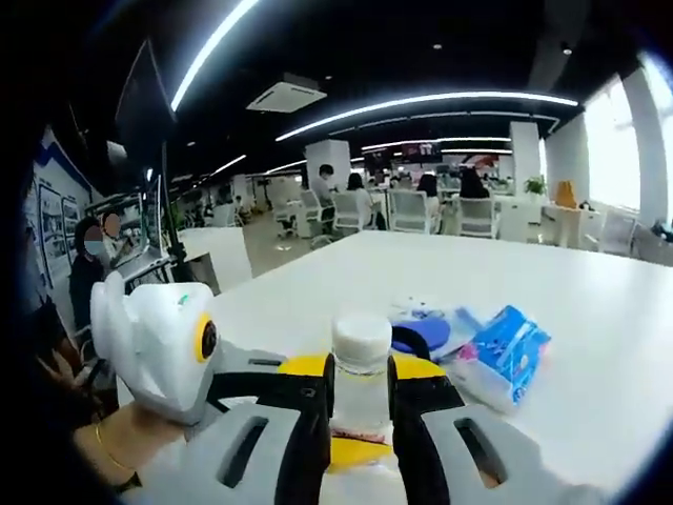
Estimate how far from the lens the spot at pixel 427,356 is. Say it as you would aloud.
=> One foot.
Estimate how far from the lens the spot at pixel 359,219 is. Say it as you would aloud.
=> Eleven feet.
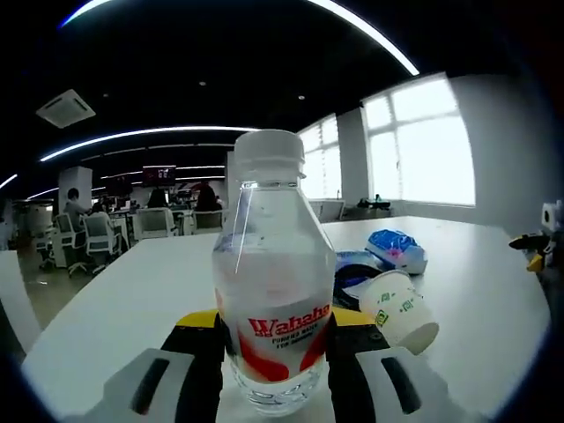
Estimate how far from the lens the spot at pixel 403,166 is. Say it as you would aloud.
=> Seven feet.
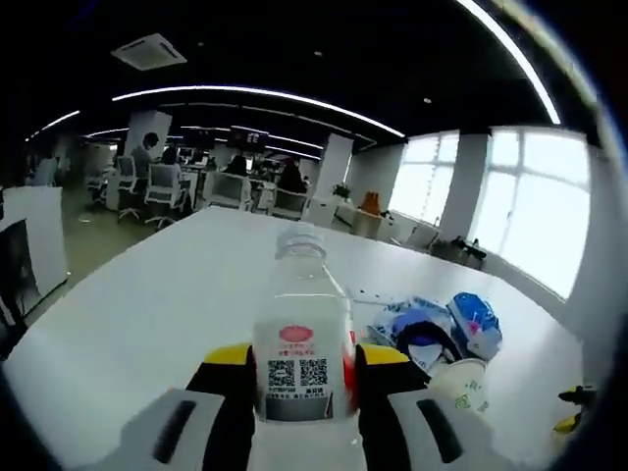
Estimate how far from the lens the spot at pixel 148,148 is. Say it as you would aloud.
=> Eight feet.
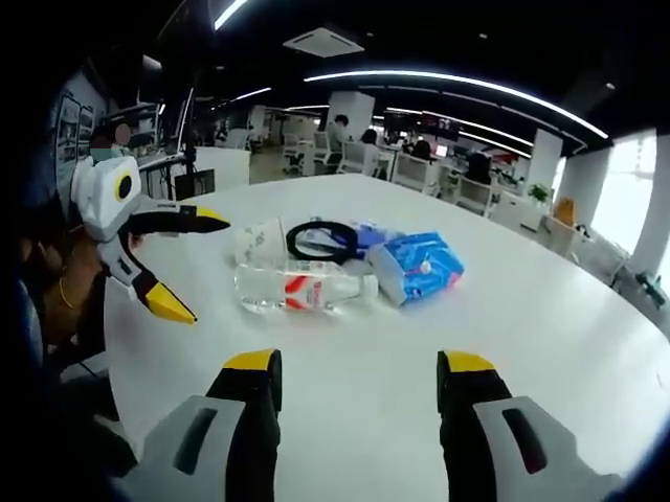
Estimate how far from the lens the spot at pixel 211,96 is. Say it as you would aloud.
=> Twelve feet.
